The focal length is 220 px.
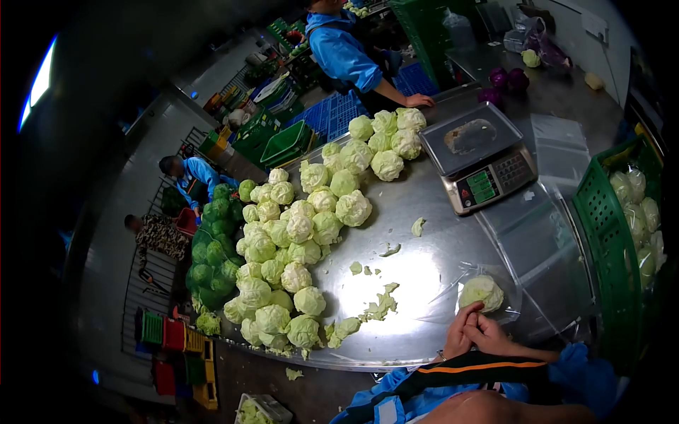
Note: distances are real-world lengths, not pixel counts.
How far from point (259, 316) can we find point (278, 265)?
23.6cm

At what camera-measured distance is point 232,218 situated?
143.9 cm

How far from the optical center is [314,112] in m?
3.79

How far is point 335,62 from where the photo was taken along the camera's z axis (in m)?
0.87

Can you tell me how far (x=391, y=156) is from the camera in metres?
0.81

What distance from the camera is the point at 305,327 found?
67.1 cm

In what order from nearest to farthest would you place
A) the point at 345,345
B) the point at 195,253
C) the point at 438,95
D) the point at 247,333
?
the point at 345,345
the point at 247,333
the point at 438,95
the point at 195,253

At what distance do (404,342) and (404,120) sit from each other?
2.815 feet

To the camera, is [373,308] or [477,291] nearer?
[477,291]

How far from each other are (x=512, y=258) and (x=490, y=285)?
16.6 cm

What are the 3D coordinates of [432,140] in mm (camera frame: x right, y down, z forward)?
(315, -238, 730)

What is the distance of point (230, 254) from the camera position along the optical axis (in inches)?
45.81

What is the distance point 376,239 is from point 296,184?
671mm

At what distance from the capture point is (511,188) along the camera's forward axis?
0.56 m

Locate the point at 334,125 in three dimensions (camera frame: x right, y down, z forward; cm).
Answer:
(-17.3, -113.1, 293.9)

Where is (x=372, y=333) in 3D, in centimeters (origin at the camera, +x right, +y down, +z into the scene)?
(8.7, 42.7, 63.4)

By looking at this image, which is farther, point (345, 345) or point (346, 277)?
point (346, 277)

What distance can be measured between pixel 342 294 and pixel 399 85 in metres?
2.81

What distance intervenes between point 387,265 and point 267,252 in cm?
50.5

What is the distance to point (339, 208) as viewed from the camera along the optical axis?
0.82 m

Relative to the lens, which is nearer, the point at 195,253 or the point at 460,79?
the point at 195,253

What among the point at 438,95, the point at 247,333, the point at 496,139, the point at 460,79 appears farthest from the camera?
the point at 460,79

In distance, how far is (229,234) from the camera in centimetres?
146.8
